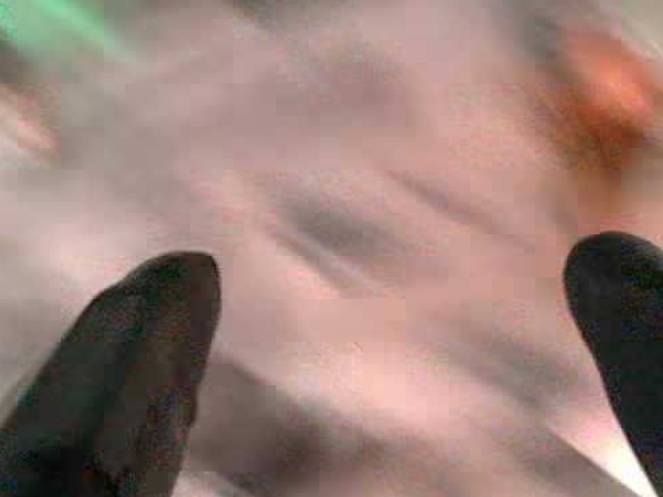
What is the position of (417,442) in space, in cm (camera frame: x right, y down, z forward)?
(13.2, 29.8, 84.4)

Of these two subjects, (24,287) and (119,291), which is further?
(24,287)

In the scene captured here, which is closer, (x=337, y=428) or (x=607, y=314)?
(x=607, y=314)

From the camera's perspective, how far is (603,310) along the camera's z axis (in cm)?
8.7

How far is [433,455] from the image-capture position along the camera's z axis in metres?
0.834

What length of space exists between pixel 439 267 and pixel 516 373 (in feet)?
0.727

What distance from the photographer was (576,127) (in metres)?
0.890

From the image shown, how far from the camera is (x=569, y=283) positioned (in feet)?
0.346

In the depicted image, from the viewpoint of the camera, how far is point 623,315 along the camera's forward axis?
0.264ft

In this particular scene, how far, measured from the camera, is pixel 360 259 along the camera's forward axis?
1.017 m

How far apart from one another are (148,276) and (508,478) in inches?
33.67

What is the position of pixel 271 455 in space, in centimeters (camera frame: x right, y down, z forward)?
(-9.4, 32.8, 88.5)

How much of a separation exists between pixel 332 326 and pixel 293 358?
0.085 meters

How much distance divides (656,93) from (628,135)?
80mm

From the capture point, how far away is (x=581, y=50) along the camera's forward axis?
0.872 metres

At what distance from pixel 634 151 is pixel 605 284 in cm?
88.4

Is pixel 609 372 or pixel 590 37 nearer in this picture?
pixel 609 372

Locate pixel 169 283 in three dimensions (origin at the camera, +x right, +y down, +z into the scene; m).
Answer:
(-0.023, 0.005, 0.081)

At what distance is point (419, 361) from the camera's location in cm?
88.4

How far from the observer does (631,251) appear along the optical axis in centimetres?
8.6

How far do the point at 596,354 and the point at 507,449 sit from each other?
2.654ft
